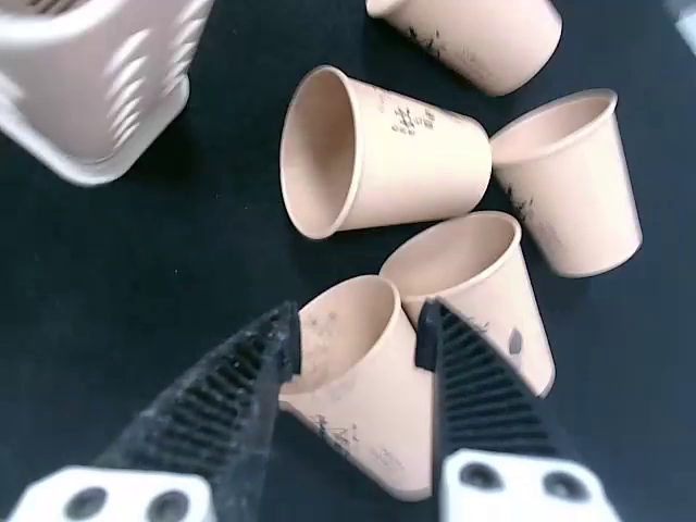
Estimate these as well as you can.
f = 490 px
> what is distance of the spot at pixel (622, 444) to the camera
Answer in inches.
Roughly 13.6 inches
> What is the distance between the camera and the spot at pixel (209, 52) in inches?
Roughly 9.7 inches
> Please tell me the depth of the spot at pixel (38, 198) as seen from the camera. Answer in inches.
Roughly 8.5 inches
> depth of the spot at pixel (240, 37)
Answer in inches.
Roughly 10.0 inches
